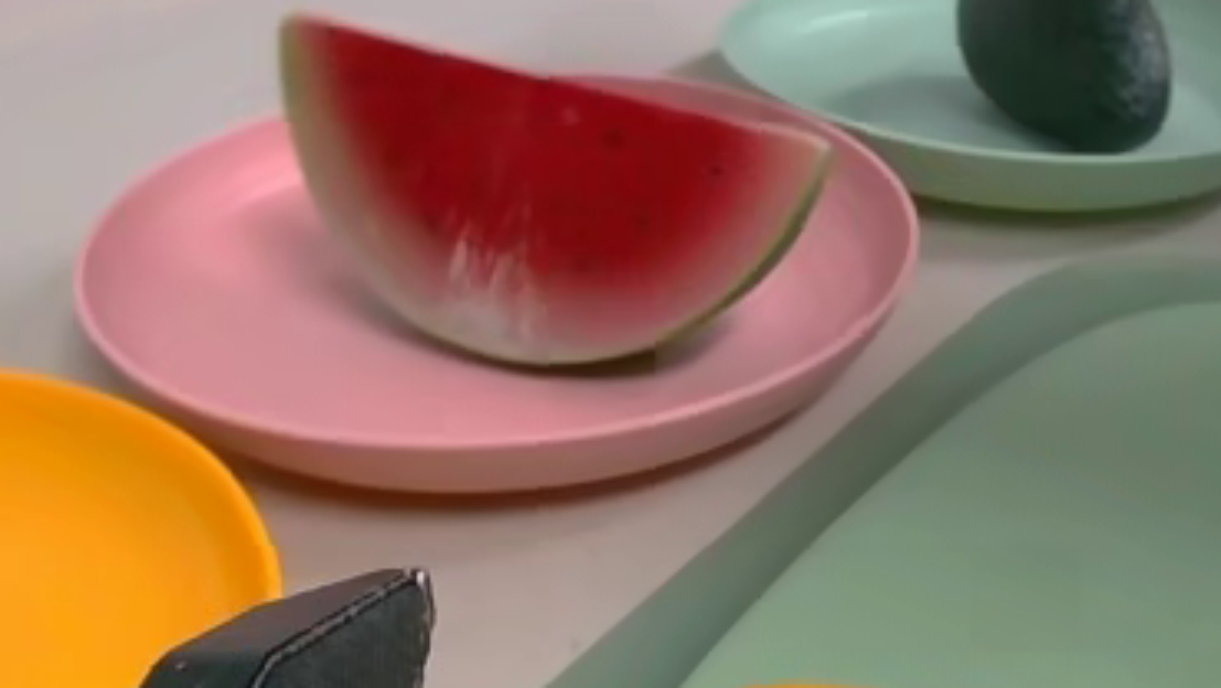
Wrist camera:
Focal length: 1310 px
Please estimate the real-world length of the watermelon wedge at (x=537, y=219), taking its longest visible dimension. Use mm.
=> Around 106 millimeters
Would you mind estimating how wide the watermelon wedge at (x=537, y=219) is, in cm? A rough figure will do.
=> Around 6 centimeters
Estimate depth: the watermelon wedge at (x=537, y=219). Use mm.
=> Around 283 millimeters
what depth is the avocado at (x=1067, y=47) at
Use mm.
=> Around 384 millimeters
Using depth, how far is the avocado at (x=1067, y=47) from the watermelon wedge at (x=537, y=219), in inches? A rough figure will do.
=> Around 7 inches
